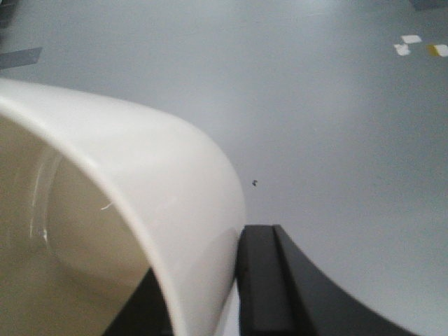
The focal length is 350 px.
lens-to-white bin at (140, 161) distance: 9 cm
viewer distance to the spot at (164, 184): 9 cm
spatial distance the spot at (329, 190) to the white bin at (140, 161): 119 cm
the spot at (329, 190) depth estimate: 121 cm
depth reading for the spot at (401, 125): 131 cm
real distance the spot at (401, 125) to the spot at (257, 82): 61 cm
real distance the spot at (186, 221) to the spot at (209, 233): 1 cm
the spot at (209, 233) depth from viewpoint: 10 cm
